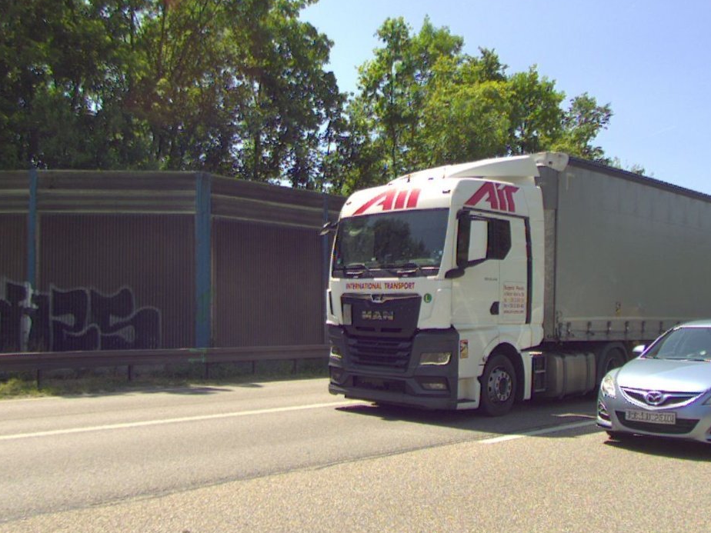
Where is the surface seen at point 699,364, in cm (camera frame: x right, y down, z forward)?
(388, 109, 917)

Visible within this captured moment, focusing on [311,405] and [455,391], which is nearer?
[455,391]

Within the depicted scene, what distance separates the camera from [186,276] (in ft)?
59.4

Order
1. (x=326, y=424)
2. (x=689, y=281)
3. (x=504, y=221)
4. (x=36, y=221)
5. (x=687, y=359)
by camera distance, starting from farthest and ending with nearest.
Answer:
(x=36, y=221)
(x=689, y=281)
(x=504, y=221)
(x=326, y=424)
(x=687, y=359)

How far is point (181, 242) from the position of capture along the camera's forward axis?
59.7 ft

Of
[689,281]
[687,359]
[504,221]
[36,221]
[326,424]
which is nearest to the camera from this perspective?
[687,359]

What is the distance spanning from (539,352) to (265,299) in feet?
29.5

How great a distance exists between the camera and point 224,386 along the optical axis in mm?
15311

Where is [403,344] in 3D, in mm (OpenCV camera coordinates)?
(676, 1096, 11217)

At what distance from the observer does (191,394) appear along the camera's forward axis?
13.8m

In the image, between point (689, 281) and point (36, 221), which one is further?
point (36, 221)

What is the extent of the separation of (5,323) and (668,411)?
1443 cm

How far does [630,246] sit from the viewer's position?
47.6 feet

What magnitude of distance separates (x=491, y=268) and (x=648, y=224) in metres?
5.07

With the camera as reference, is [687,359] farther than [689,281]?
No

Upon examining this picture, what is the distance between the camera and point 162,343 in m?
17.8

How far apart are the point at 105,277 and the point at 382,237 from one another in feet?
25.8

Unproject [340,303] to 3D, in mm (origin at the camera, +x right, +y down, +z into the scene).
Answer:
(-259, 565, 12186)

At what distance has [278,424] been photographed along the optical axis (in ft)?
33.2

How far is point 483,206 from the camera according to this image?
37.2ft

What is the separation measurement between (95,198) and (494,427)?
1176cm

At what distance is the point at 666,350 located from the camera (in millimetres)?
10218

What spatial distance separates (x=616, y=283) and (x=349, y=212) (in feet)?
16.6
